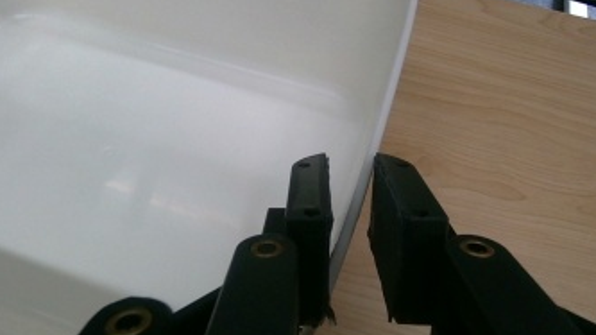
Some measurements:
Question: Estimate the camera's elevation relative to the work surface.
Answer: around 18.1 cm

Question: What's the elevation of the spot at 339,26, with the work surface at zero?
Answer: around 4.6 cm

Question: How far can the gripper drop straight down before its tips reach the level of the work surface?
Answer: around 8.2 cm

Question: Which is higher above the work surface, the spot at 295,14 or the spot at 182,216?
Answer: the spot at 295,14

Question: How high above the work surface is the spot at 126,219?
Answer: around 0.0 cm

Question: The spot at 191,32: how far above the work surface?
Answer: around 1.6 cm

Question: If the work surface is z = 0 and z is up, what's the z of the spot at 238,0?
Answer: around 4.4 cm

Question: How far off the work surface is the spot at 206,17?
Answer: around 2.8 cm

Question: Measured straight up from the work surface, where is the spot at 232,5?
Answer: around 3.9 cm

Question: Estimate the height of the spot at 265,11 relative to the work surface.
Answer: around 4.1 cm

